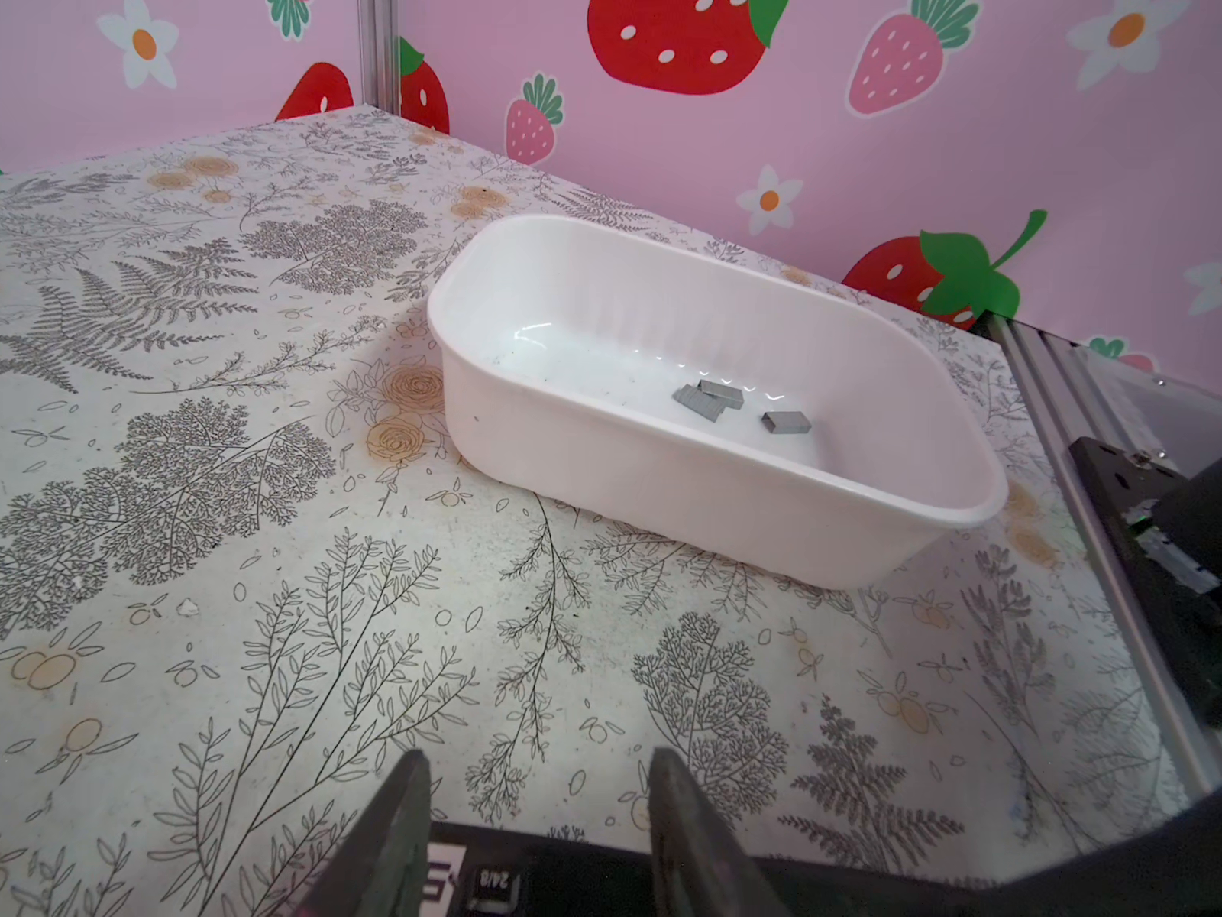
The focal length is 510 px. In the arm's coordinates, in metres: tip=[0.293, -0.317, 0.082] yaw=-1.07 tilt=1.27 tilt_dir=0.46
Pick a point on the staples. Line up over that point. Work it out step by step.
Staples: pixel (707, 398)
Going straight down, the gripper lands at: (505, 871)
Offset right in the image: about 0.111 m
Offset up in the image: about 0.222 m
Image right, in the arm's axes = (cos(yaw), sin(yaw)) = (cos(-1.07), sin(-1.07)) = (0.480, -0.877)
Image up, in the arm's axes = (-sin(yaw), cos(yaw)) = (0.877, 0.480)
Move = offset right * image right + offset up * image up = 0.111 * (0.480, -0.877) + 0.222 * (0.877, 0.480) = (0.248, 0.009) m
New position = tip + move = (0.293, -0.317) + (0.248, 0.009) = (0.541, -0.308) m
Distance to move = sqrt(0.248^2 + 0.009^2) = 0.248 m
Lined up before moving (within 0.02 m)? 0.248 >= 0.02, so no
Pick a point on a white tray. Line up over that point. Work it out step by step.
White tray: pixel (625, 484)
Going straight down, the gripper lands at: (505, 871)
Offset right in the image: about 0.041 m
Offset up in the image: about 0.119 m
Image right, in the arm's axes = (cos(yaw), sin(yaw)) = (cos(-1.07), sin(-1.07)) = (0.480, -0.877)
Image up, in the arm's axes = (-sin(yaw), cos(yaw)) = (0.877, 0.480)
Move = offset right * image right + offset up * image up = 0.041 * (0.480, -0.877) + 0.119 * (0.877, 0.480) = (0.124, 0.021) m
New position = tip + move = (0.293, -0.317) + (0.124, 0.021) = (0.417, -0.296) m
Distance to move = sqrt(0.124^2 + 0.021^2) = 0.126 m
Lined up before moving (within 0.02 m)? 0.126 >= 0.02, so no
